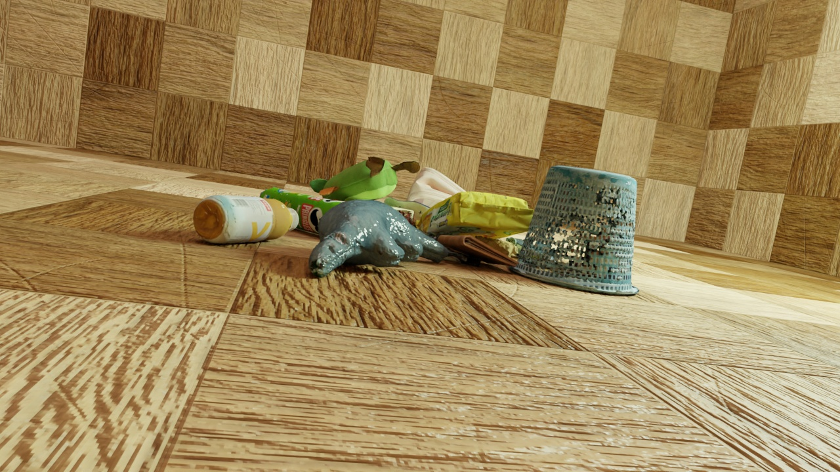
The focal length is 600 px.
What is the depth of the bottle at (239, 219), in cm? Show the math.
Edge pixels: (192, 219), (299, 219)
True size ≈ 15.8 cm
Size in pixels = 299 - 192 = 107 px
Depth = focal length · true size / size in pixels = 600 · 15.8 / 107 = 88.6 cm
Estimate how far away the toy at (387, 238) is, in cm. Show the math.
Edge pixels: (310, 269), (449, 251)
True size ≈ 20.3 cm
Size in pixels = √((449 - 310)² + (269 - 251)²) = 140 px
Depth = focal length · true size / size in pixels = 600 · 20.3 / 140 = 87.0 cm
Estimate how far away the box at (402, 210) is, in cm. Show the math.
Edge pixels: (335, 201), (415, 220)
True size ≈ 16.9 cm
Size in pixels = √((415 - 335)² + (220 - 201)²) = 82 px
Depth = focal length · true size / size in pixels = 600 · 16.9 / 82 = 123.7 cm
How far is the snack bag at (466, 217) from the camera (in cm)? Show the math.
Edge pixels: (420, 214), (531, 218)
True size ≈ 22.1 cm
Size in pixels = √((531 - 420)² + (218 - 214)²) = 111 px
Depth = focal length · true size / size in pixels = 600 · 22.1 / 111 = 119.5 cm
